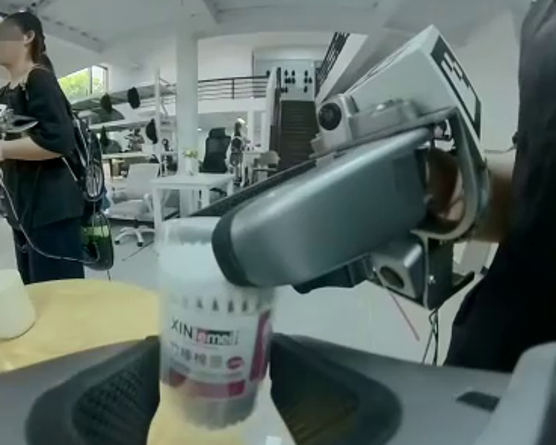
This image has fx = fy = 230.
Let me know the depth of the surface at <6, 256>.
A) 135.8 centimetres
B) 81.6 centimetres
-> A
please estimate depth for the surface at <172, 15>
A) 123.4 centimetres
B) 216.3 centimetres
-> B
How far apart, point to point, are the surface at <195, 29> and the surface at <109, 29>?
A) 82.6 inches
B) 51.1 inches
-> B
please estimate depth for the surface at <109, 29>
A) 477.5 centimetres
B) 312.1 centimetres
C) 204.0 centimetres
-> C
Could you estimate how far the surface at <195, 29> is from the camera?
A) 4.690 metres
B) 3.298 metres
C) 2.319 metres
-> C
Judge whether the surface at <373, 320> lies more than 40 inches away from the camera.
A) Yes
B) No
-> A
